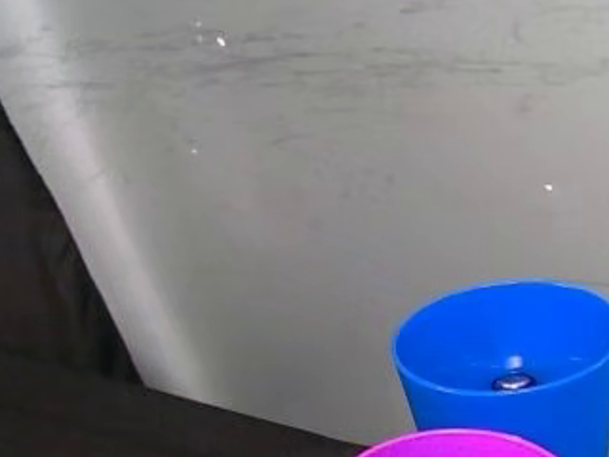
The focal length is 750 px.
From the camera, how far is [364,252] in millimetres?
778

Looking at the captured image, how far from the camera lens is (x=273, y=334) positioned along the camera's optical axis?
936 millimetres

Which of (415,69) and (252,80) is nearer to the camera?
(415,69)

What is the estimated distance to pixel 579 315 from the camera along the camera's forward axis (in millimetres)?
217

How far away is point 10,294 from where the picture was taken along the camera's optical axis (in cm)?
90.3

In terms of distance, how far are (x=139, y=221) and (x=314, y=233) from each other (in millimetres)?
279

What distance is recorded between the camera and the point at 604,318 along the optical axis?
20.9cm

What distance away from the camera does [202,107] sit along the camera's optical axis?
2.684 feet

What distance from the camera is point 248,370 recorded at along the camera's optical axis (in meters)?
1.010

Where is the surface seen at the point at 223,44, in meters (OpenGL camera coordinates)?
(-0.076, 0.176, -0.763)

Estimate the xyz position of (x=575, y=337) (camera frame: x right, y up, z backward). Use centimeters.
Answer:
(8.2, -3.3, -21.8)

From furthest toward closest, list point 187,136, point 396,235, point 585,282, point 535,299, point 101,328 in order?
point 101,328
point 187,136
point 396,235
point 585,282
point 535,299

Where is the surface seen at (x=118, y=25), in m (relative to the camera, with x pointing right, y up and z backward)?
(-0.191, 0.210, -0.838)

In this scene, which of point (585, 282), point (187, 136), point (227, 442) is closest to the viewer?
point (227, 442)

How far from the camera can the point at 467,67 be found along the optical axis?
2.022ft

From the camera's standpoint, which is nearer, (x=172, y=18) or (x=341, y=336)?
(x=172, y=18)

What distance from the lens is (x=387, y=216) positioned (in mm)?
737

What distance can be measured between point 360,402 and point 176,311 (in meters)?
0.293

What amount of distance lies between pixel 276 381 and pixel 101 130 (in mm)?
377

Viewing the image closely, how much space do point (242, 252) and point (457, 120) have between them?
13.48 inches

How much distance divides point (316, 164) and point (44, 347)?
419 mm

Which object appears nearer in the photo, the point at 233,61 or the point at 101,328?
the point at 233,61

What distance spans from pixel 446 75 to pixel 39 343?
1.929ft
